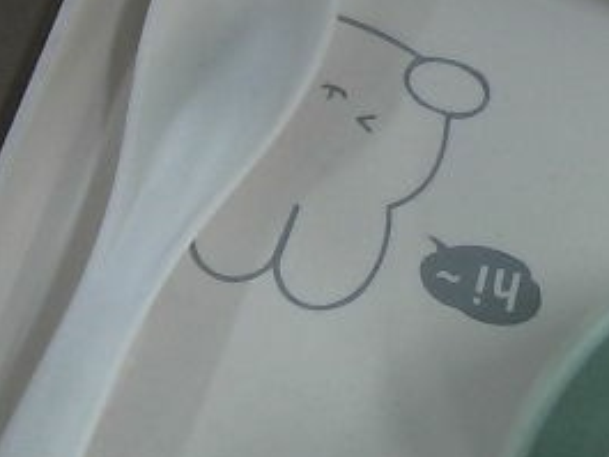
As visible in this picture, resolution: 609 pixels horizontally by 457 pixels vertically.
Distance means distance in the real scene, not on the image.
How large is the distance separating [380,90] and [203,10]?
42 millimetres

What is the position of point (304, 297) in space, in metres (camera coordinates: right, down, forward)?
(0.000, 0.015, 0.240)

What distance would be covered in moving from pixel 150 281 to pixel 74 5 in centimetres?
5.8

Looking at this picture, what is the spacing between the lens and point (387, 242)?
9.38 inches

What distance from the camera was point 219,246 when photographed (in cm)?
23.9

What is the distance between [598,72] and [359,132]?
0.182ft

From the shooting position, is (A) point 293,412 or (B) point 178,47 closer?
(B) point 178,47

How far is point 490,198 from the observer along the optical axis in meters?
0.237

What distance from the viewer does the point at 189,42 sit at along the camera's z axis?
0.222m

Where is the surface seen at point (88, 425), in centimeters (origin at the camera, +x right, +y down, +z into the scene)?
(-4.2, 3.9, 22.8)

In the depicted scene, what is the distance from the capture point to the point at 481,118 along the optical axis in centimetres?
23.5

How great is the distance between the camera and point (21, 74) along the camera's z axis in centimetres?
23.8

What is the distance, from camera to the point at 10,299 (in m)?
0.241

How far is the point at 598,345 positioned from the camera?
23.5 cm

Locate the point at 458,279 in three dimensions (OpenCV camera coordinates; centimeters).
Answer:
(3.4, 1.1, 23.9)

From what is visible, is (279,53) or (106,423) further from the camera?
(106,423)

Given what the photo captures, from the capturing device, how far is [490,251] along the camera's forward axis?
238mm

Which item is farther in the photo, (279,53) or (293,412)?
(293,412)

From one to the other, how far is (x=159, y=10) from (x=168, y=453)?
0.096m

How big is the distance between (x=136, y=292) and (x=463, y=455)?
8.1 cm
